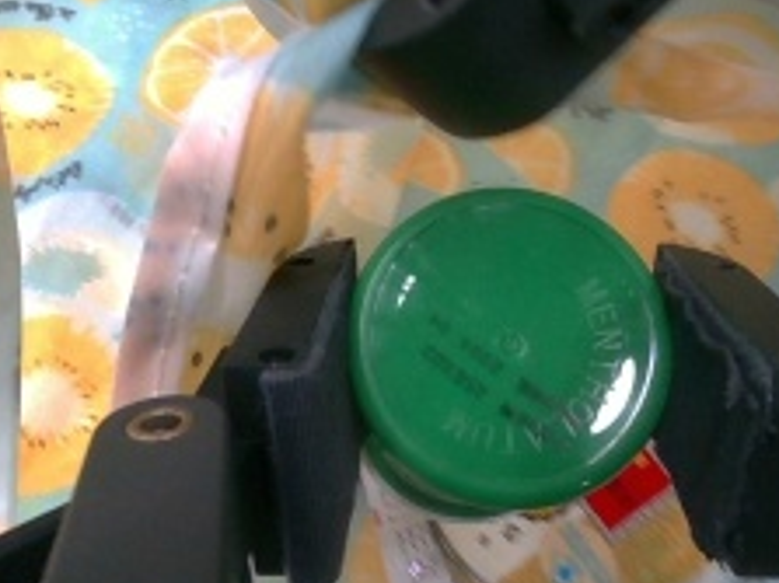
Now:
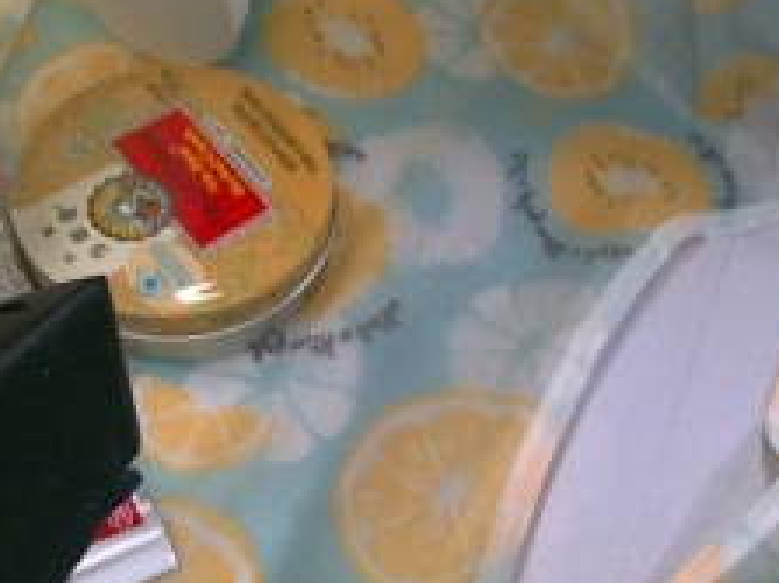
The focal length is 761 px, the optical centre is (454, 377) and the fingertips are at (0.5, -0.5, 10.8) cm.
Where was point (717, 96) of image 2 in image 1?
out of view
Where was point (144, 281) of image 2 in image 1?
[559, 569]
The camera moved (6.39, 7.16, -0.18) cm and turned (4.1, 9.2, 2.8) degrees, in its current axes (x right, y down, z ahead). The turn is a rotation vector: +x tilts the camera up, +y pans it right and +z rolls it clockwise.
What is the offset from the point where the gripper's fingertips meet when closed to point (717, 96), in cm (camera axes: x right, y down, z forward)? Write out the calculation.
In image 1: out of view, so can't triangulate
Estimated depth ≈ 22.0 cm
Right of the camera = (x - centre x) · depth / focal length = (717 - 454) · 22.0 / 761 = 7.6 cm
Down from the camera = (y - centre y) · depth / focal length = (96 - 377) · 22.0 / 761 = -8.1 cm
Offset = (right, down, depth) - fingertips = (7.6, -8.1, 22.0) - (0.5, -0.5, 10.8) = (7.1, -7.6, 11.2) cm
Would closing now pinch that exact spot? no
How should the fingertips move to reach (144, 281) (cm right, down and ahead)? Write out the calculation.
In image 1: (559, 569)
Lens distortion: small
With the camera's turn undone = (559, 569) rotated by (-4.1, -9.2, -2.8) degrees = (448, 623)
Disparity in y = 623 - 281 = 342 px
Pixels from centre = 623 - 377 = 246 px
Depth = (focal length · move down - pixels from centre · move ahead) / disparity = (761 · 7.16 - 246 · (-0.18)) / 342 = (5448.76 - (-44.28)) / 342 = 5493.04 / 342 = 16.1 cm
Right of the camera = (x - centre x) · depth / focal length = (144 - 454) · 16.1 / 761 = -6.6 cm
Down from the camera = (y - centre y) · depth / focal length = (281 - 377) · 16.1 / 761 = -2.0 cm
Offset = (right, down, depth) - fingertips = (-6.6, -2.0, 16.1) - (0.5, -0.5, 10.8) = (-7.1, -1.5, 5.3) cm
Would closing now pinch that exact spot? no
